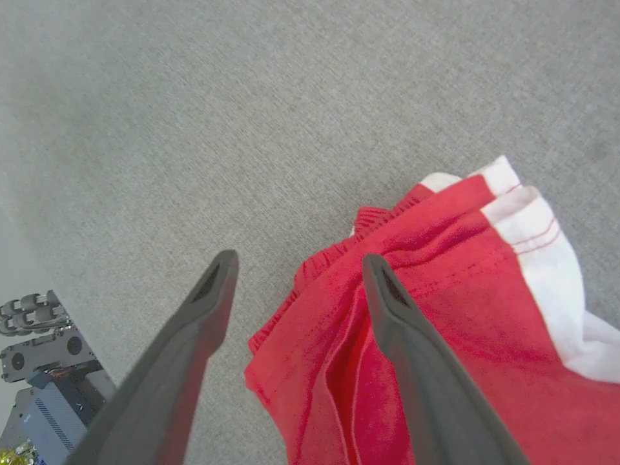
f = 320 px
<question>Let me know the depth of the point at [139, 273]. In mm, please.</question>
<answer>Approximately 189 millimetres.</answer>
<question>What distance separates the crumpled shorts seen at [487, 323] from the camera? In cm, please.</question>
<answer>It's 13.7 centimetres away.</answer>
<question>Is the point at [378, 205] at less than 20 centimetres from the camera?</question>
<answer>Yes.</answer>
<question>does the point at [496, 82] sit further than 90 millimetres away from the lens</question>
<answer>Yes.</answer>
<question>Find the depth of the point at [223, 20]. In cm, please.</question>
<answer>Roughly 19.3 centimetres from the viewpoint.</answer>
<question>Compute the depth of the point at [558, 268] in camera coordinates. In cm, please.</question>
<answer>13.0 centimetres.</answer>
